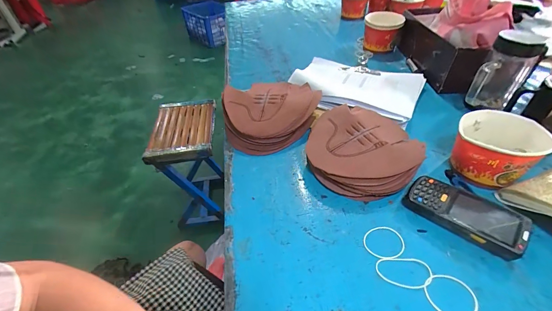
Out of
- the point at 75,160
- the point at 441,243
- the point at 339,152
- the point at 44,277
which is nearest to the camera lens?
the point at 44,277

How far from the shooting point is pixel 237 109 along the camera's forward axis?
0.564 meters

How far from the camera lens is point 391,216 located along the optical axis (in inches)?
16.32

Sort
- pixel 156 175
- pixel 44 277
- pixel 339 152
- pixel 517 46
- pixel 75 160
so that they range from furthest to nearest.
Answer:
1. pixel 75 160
2. pixel 156 175
3. pixel 517 46
4. pixel 339 152
5. pixel 44 277

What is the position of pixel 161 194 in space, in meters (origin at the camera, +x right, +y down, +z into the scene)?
(-0.563, 0.189, 1.327)

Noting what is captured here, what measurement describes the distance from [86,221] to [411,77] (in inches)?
60.66

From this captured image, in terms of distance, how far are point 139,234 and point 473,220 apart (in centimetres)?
134.4

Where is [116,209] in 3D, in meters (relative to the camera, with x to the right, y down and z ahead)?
(-0.794, 0.271, 1.344)

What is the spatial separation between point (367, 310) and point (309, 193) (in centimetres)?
18.9

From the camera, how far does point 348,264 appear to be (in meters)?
0.364

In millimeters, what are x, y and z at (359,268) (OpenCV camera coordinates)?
(111, 150, 359)

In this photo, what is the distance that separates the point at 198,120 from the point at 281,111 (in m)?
0.720

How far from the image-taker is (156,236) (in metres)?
1.286

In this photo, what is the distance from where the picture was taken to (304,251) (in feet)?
1.247

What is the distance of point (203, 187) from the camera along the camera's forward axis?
4.783ft

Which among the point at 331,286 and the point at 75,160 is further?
the point at 75,160

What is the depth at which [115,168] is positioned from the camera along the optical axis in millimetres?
1572

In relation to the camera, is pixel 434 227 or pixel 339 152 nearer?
pixel 434 227

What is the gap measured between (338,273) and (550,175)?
0.392 meters

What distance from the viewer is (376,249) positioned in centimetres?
37.7

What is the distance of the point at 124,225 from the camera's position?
1.314 metres

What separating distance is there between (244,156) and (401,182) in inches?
11.32
